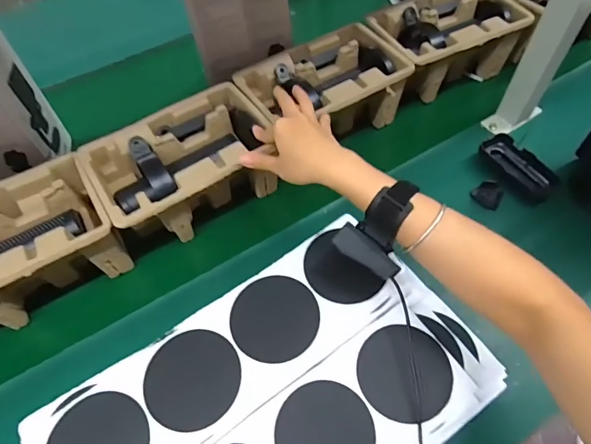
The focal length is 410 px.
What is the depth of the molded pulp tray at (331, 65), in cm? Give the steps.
Edges: (265, 117), (410, 60)
Actual size ≈ 23.4 cm
Size in the image = sqrt((410 - 265)^2 + (117 - 60)^2) = 156 px
Distance = focal length * actual size / size in the image = 410 * 23.4 / 156 = 61.5 cm
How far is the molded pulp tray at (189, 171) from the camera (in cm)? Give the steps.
Edges: (99, 199), (267, 122)
Actual size ≈ 24.9 cm
Size in the image = sqrt((267 - 99)^2 + (199 - 122)^2) = 185 px
Distance = focal length * actual size / size in the image = 410 * 24.9 / 185 = 55.2 cm
